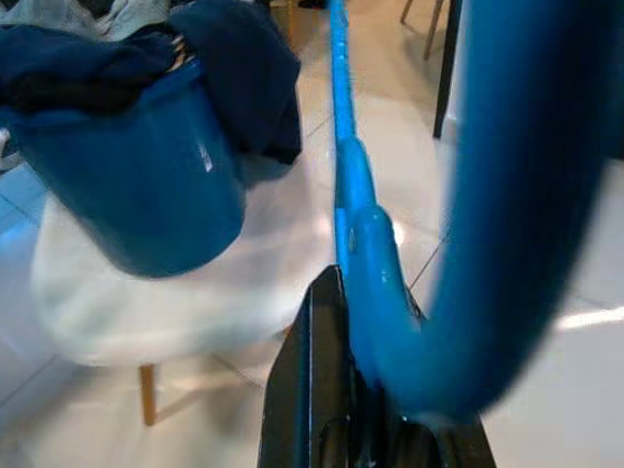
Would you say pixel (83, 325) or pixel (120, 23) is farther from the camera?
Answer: pixel (83, 325)
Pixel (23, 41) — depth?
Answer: approx. 33.5 cm
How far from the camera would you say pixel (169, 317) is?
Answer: approx. 56.0 cm
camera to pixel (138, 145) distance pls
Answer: approx. 42.4 cm
